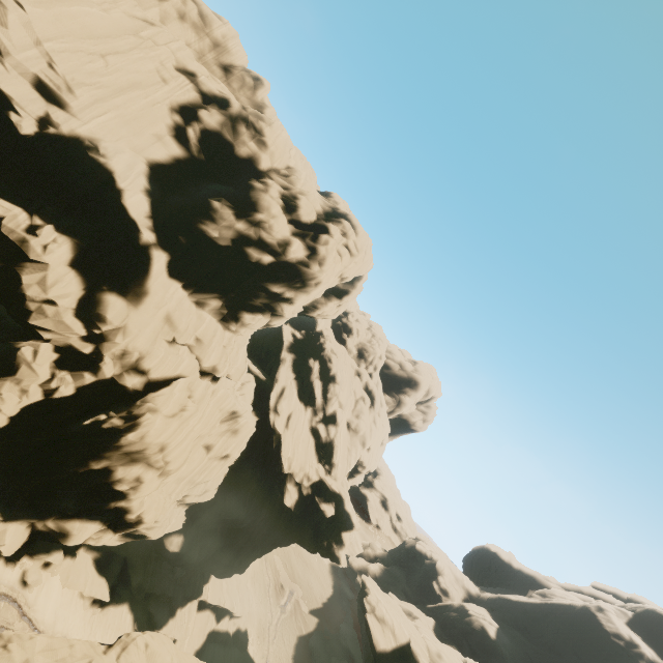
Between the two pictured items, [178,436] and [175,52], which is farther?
[175,52]

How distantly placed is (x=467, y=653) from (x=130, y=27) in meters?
89.2

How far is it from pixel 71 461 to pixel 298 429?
24590mm

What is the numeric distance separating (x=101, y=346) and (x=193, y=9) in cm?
3205

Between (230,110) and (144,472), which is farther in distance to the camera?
(230,110)

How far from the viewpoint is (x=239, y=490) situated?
37.3 m

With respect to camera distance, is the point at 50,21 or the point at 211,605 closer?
the point at 50,21

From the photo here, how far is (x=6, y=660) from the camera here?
15.4 m

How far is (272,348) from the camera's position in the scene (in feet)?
162

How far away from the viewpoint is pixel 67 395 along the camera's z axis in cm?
1989

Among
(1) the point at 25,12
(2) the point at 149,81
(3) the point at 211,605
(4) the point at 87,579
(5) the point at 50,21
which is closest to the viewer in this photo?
(1) the point at 25,12

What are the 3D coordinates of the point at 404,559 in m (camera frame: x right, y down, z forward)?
(17.60, 55.04, 79.88)

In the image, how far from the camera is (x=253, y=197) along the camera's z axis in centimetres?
2692

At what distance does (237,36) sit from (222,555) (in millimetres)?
54219

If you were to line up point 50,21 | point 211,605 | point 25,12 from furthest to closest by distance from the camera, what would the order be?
point 211,605 > point 50,21 > point 25,12

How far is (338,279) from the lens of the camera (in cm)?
3341

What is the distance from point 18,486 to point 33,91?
2484cm

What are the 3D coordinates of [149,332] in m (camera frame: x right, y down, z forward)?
(-12.31, 0.04, 22.44)

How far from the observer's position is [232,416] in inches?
1162

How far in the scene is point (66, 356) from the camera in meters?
19.6

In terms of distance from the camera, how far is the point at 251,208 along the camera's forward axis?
2669 centimetres

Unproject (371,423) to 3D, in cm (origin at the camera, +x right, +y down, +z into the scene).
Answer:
(617, 1417, 5125)

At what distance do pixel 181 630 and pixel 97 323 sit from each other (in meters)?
34.3
